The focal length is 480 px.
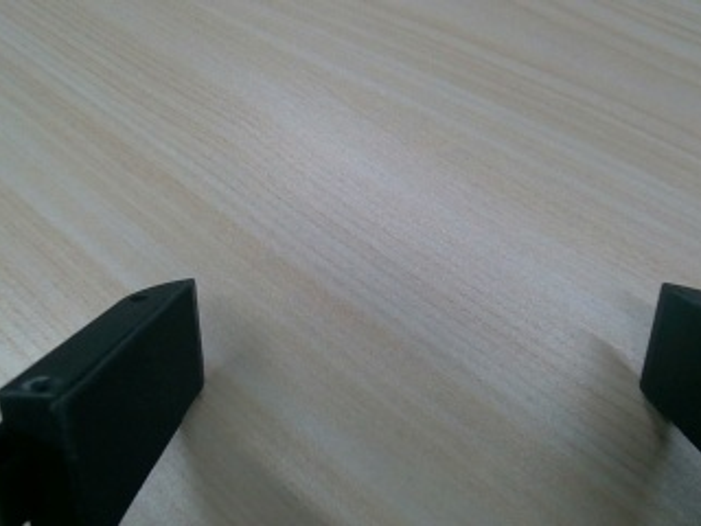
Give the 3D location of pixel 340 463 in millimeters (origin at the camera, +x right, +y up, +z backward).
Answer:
(-2, -39, -93)

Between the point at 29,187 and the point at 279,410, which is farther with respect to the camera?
the point at 29,187

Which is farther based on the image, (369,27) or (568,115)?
(369,27)

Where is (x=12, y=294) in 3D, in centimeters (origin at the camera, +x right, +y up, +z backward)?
(-7.8, -0.7, -11.2)

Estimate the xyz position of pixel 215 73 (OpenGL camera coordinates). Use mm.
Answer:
(-40, 56, -143)

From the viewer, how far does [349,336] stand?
0.104m

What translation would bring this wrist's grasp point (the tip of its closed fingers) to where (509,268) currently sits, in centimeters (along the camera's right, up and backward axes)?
(2.3, 0.5, 0.2)

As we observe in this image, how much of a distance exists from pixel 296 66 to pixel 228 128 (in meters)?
0.029

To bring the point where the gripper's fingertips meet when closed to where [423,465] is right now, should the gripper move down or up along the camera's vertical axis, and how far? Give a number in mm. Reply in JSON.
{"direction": "down", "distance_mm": 33}

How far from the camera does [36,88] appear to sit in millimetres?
143

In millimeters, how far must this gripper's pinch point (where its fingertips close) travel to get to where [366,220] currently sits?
21

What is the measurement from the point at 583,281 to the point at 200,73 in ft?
0.397

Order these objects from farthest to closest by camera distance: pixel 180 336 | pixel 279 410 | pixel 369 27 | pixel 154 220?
pixel 369 27
pixel 154 220
pixel 279 410
pixel 180 336

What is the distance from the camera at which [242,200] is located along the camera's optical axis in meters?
0.122

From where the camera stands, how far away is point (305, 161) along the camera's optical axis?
12.6 centimetres

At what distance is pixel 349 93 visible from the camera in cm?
13.7

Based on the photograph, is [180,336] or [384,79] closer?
[180,336]

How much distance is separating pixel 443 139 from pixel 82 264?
9.6 cm

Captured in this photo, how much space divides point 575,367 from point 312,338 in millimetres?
56

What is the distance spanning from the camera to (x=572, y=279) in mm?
107

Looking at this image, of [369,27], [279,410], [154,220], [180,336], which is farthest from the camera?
[369,27]

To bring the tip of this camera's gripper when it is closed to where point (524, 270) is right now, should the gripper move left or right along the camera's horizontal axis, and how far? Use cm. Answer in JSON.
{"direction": "right", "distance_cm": 2.6}

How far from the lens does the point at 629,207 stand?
115 mm

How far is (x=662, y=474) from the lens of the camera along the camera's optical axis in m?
0.088

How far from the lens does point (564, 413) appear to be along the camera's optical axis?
0.094 m

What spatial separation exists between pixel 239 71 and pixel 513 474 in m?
0.128

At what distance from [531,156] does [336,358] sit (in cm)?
7.3
